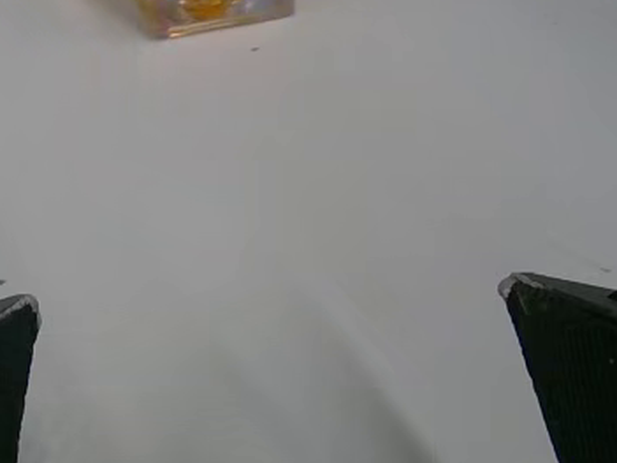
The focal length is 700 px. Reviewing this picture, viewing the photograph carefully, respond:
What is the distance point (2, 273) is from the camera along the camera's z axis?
150 millimetres

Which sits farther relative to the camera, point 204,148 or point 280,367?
point 204,148

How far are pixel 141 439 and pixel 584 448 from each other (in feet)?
0.251

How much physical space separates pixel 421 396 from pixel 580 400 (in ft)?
0.177

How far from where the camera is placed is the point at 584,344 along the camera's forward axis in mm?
87

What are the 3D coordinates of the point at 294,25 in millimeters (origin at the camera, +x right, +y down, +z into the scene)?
(-5, -70, 238)

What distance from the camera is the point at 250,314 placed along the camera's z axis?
15.0cm

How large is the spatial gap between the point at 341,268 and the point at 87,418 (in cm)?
6.6

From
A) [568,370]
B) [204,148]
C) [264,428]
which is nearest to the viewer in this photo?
[568,370]

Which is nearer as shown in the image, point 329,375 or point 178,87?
point 329,375

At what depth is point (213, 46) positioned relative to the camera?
225 mm

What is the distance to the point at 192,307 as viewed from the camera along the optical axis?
0.492 feet

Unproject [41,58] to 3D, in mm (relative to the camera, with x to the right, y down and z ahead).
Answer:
(-86, -56, 215)

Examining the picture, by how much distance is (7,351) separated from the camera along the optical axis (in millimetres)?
84

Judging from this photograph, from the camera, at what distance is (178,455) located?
12.6cm

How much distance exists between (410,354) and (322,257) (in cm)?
3.1

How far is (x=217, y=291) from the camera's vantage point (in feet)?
0.505

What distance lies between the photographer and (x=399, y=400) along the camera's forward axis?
13.9cm

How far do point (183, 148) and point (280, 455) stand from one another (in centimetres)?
9.2

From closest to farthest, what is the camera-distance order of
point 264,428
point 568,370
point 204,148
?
point 568,370 → point 264,428 → point 204,148

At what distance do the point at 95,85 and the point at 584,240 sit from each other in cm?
14.1

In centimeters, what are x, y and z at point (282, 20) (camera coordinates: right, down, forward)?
(-1.0, -7.2, 24.0)
